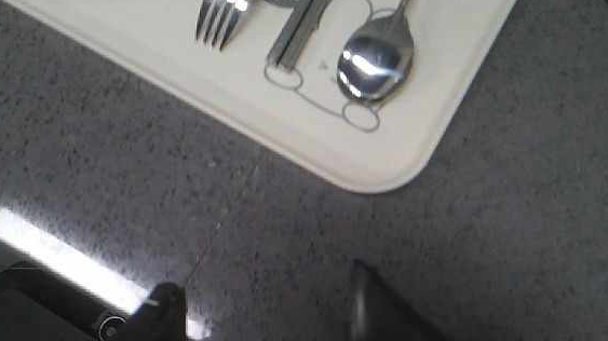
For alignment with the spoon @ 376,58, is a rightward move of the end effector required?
yes

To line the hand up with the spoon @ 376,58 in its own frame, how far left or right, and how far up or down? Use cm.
5.6 cm to the right and 2.9 cm up

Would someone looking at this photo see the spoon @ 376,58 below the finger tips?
no

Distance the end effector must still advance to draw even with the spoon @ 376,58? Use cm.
18.4 cm

